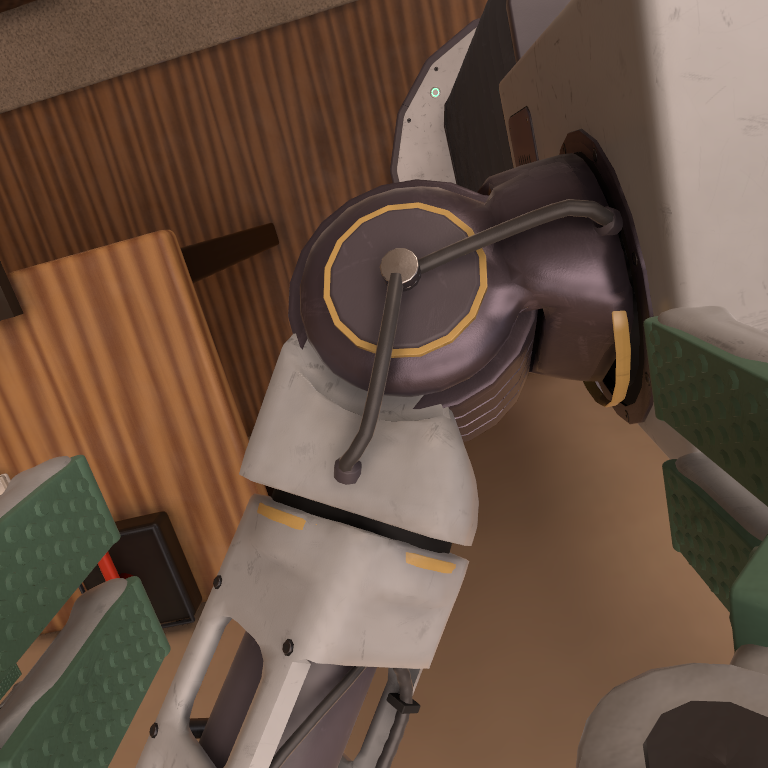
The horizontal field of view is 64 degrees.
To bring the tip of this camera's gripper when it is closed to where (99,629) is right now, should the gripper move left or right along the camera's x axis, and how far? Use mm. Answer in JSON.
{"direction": "left", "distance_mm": 55}

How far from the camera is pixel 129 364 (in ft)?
2.982

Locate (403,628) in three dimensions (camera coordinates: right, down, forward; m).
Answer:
(0.008, 0.099, 0.248)

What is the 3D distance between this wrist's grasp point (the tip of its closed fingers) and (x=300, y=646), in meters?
0.125

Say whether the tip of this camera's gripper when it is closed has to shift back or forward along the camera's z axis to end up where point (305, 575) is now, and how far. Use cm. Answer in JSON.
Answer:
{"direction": "forward", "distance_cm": 10.5}

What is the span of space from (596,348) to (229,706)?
0.214 metres

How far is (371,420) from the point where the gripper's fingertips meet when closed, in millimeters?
99

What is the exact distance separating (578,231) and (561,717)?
60.7 centimetres

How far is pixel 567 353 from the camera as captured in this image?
0.277 metres

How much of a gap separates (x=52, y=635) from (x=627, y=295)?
3.862 ft

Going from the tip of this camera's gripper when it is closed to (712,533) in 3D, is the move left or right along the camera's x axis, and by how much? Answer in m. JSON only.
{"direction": "right", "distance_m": 0.057}

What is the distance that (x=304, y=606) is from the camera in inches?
8.98

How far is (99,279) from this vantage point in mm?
871

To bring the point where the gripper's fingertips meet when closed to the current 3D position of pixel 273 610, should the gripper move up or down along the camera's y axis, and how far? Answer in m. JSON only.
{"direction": "down", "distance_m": 0.064}

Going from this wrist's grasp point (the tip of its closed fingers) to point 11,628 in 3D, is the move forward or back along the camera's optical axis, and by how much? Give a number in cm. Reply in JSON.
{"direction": "back", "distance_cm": 3.1}

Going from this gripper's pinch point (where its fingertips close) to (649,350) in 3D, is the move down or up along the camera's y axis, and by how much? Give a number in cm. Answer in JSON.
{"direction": "up", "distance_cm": 3.0}

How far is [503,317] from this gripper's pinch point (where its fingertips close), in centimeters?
13.1

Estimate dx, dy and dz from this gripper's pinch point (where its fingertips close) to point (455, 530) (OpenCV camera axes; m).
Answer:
(0.027, 0.031, 0.102)

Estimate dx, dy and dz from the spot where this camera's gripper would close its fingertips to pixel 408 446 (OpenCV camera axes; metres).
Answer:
(0.010, 0.000, 0.107)

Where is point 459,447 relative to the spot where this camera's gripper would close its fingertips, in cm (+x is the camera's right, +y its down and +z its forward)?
(2.9, 0.1, 10.9)
